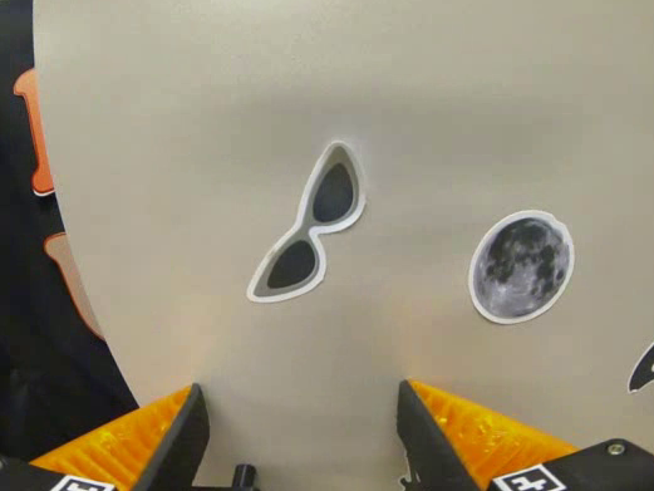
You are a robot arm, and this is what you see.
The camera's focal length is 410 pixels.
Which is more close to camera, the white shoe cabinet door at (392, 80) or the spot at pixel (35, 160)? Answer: It's the white shoe cabinet door at (392, 80).
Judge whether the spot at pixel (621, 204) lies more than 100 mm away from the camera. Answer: Yes.
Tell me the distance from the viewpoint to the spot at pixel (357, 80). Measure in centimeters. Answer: The spot at pixel (357, 80) sits about 11.7 cm away.
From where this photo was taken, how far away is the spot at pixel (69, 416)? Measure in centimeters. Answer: It's about 68.5 cm away.
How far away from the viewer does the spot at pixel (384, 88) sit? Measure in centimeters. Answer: I'd estimate 11.8 cm.
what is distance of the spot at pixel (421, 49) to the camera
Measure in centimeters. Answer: 11.4 cm or so.
